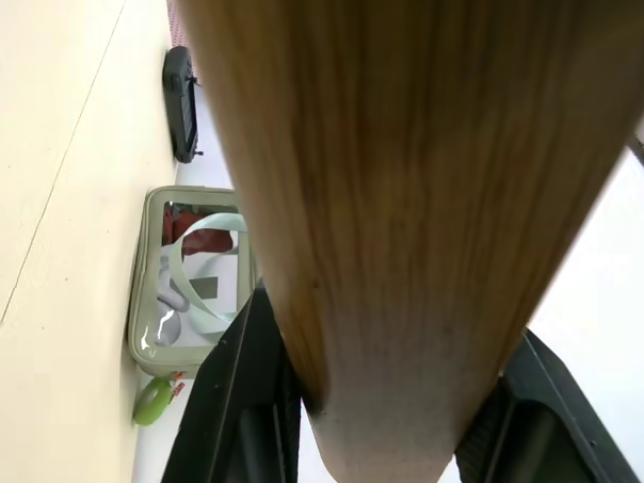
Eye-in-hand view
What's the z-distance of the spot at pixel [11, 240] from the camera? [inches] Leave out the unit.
9.0
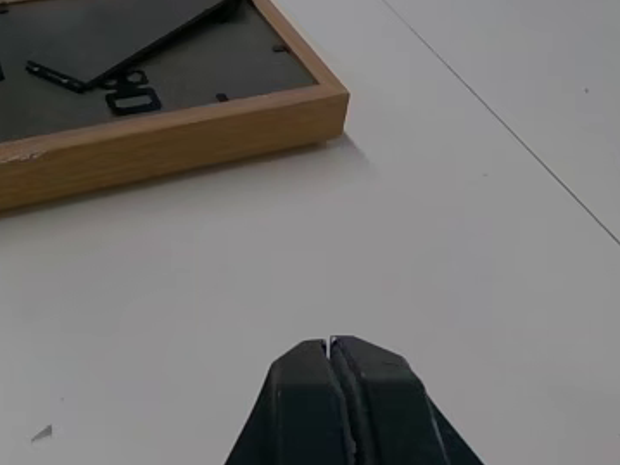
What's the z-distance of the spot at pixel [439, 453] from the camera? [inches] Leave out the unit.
2.6
